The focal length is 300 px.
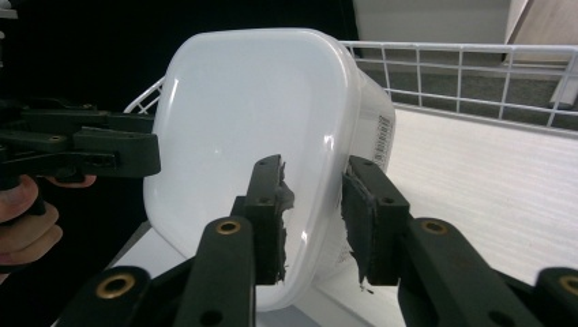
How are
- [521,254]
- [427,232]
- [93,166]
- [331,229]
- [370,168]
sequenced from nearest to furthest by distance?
[427,232], [370,168], [331,229], [521,254], [93,166]

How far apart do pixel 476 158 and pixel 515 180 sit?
2.4 centimetres

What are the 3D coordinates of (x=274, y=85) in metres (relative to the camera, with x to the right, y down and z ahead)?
(-0.007, -0.038, 0.145)

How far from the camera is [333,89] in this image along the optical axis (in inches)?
4.14

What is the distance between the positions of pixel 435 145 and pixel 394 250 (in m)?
0.148

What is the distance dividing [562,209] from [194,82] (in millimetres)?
211

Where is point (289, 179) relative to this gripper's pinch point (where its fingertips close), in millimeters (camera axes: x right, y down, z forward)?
(-8, 0, 12)

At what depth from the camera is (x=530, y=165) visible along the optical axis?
167 millimetres

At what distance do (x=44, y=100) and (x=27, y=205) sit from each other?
0.073 metres

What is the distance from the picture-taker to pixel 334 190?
0.105 m

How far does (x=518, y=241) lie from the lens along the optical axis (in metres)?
0.145

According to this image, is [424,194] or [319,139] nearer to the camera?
[319,139]

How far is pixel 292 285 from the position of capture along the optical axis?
0.350ft

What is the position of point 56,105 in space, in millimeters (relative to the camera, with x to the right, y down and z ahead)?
(-161, -40, 204)

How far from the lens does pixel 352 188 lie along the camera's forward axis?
0.284 feet

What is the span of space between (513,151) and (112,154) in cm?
23.5

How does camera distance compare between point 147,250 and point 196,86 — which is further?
point 147,250

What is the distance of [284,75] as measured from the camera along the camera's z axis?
13.5 cm

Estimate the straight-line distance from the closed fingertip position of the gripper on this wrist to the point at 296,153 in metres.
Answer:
0.019

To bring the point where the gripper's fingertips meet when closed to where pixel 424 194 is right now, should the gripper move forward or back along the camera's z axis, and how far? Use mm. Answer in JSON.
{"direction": "forward", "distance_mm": 63}

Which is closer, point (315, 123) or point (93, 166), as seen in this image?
point (315, 123)

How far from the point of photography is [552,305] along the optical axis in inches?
2.05

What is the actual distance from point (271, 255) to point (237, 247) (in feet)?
0.053

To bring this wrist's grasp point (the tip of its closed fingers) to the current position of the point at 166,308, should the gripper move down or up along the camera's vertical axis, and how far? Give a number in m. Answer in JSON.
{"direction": "down", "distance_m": 0.024}

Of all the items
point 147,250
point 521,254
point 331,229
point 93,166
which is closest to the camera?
point 331,229

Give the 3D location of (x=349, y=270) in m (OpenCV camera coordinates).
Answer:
(0.033, 0.057, 0.158)

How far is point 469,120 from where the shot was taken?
0.200 meters
